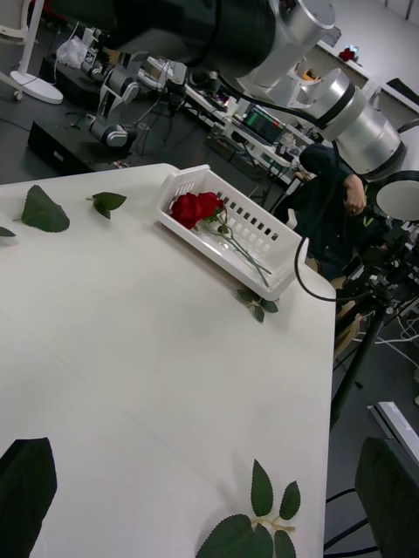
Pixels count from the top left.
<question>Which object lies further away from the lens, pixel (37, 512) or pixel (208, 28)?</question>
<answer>pixel (208, 28)</answer>
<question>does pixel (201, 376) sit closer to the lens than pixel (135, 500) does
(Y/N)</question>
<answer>N</answer>
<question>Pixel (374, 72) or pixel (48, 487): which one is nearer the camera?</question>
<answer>pixel (48, 487)</answer>
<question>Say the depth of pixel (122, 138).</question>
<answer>roughly 101.1 in</answer>
